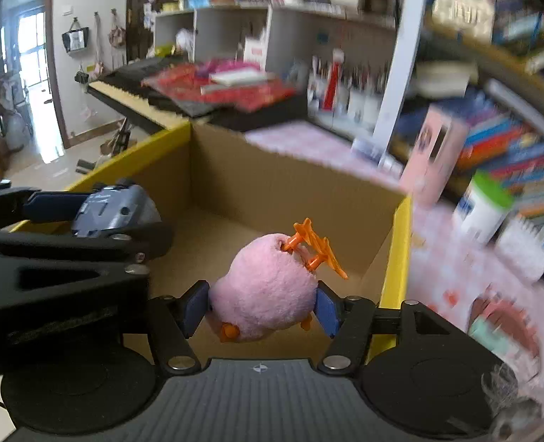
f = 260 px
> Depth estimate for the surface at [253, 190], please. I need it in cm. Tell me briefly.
The surface at [253, 190] is at a depth of 27.7 cm.
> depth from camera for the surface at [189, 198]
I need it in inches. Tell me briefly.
In camera coordinates, the surface at [189, 198] has a depth of 12.3 in.
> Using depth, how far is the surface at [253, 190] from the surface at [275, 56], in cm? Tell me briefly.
Measured in 3D, the distance from the surface at [253, 190] to the surface at [275, 56] is 61.8 cm.
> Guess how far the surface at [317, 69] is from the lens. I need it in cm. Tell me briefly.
The estimated depth of the surface at [317, 69] from the camera is 69.8 cm.
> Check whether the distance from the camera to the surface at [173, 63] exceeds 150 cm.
no
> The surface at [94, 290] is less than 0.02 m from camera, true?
no
